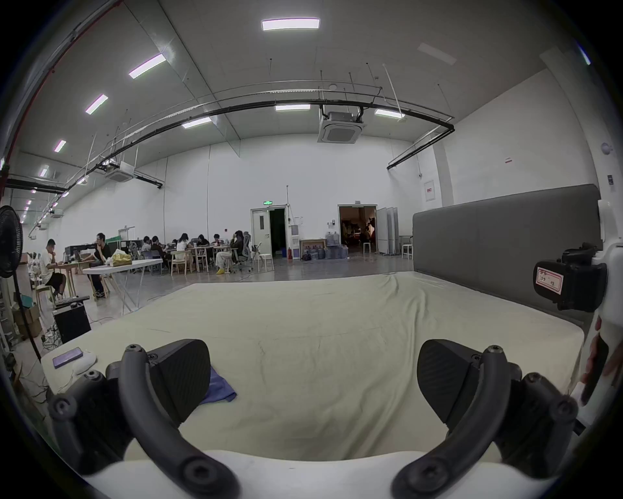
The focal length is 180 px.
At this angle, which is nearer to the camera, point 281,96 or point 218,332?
point 218,332

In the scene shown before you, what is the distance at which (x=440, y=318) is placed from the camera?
59.2 centimetres

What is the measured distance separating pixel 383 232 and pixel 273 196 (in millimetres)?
4500

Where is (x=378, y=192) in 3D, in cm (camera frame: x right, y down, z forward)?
(277.9, -239.7, 716.7)

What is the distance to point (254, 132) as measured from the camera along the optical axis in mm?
6411

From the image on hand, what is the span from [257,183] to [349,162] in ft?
12.749

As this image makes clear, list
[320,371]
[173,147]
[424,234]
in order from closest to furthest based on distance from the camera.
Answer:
[320,371] → [424,234] → [173,147]

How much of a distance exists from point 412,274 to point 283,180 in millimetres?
6667

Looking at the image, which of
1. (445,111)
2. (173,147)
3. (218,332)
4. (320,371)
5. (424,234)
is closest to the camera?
(320,371)

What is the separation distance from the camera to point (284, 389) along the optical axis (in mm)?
347

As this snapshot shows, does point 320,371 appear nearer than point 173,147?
Yes

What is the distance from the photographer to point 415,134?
6.164m

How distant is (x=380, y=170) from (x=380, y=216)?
2107 millimetres

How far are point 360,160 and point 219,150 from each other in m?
6.141

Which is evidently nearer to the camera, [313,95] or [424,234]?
[424,234]

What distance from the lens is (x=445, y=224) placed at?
1.030 m

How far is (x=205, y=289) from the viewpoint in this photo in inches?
48.38

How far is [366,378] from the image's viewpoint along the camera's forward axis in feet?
1.195

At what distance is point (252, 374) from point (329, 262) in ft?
18.499

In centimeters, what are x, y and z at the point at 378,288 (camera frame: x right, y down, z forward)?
(41.4, 23.8, 109.2)

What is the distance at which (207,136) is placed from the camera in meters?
5.888

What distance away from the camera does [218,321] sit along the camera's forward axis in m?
0.712

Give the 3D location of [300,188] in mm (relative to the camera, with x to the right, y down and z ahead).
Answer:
(-446, -2422, 7035)
